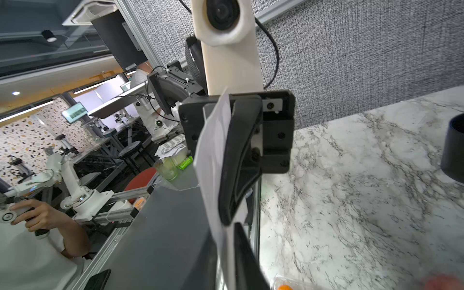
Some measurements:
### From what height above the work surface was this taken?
37.0 centimeters

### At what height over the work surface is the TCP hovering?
28.9 centimeters

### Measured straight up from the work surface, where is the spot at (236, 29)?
37.6 centimeters

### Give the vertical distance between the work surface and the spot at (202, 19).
38.9 centimeters

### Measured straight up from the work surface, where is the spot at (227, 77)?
35.2 centimeters

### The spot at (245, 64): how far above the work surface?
35.5 centimeters

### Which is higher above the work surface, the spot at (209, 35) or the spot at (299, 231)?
the spot at (209, 35)

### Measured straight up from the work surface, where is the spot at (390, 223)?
0.0 centimeters

